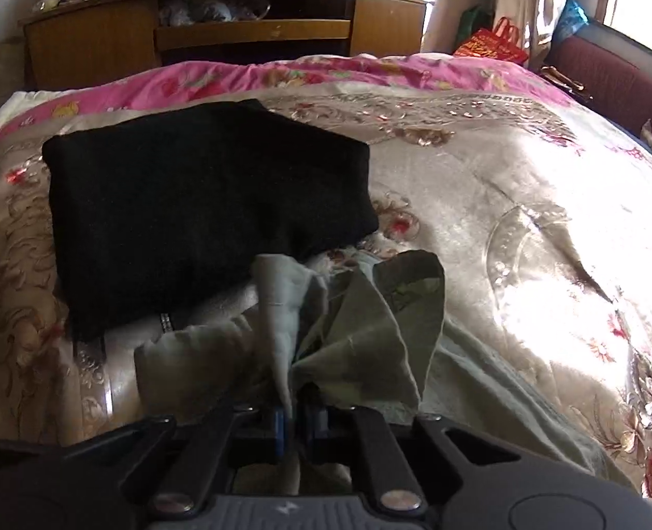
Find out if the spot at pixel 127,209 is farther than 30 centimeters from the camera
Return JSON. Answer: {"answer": false}
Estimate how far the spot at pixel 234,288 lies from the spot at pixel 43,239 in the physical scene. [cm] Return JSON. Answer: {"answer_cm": 17.6}
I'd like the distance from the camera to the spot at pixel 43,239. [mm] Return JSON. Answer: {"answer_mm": 256}
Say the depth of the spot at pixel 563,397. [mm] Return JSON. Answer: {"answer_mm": 206}
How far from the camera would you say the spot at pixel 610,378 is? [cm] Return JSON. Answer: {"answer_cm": 21.7}
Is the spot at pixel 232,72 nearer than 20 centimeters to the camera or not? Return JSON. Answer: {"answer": false}
